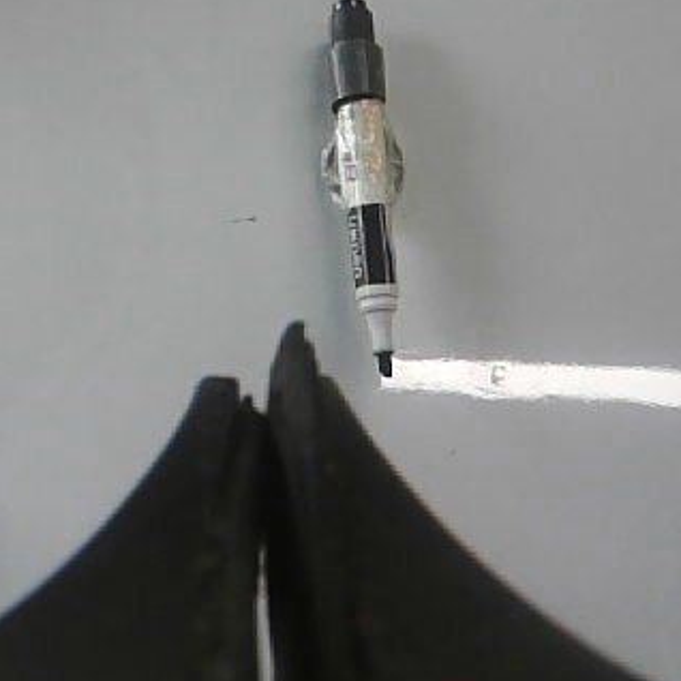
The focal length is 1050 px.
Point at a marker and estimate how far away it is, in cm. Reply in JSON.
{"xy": [362, 157], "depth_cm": 36.5}
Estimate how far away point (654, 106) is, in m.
0.391
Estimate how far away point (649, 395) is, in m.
0.366
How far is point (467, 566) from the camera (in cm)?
8.2
